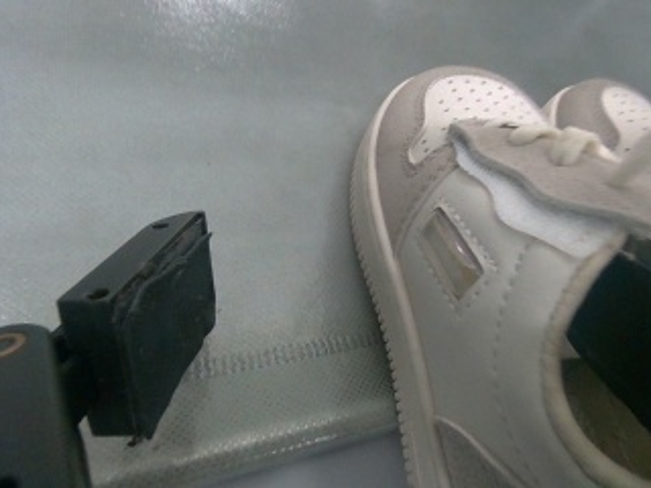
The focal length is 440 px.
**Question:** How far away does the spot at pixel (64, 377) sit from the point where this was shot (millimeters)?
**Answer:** 65

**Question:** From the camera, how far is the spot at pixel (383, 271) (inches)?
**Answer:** 4.1

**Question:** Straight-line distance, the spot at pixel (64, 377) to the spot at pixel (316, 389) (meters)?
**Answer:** 0.068

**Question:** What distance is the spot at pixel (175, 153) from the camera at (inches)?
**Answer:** 5.4

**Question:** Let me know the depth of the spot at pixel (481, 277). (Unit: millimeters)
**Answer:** 83

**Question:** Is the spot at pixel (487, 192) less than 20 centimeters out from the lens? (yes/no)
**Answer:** Yes.

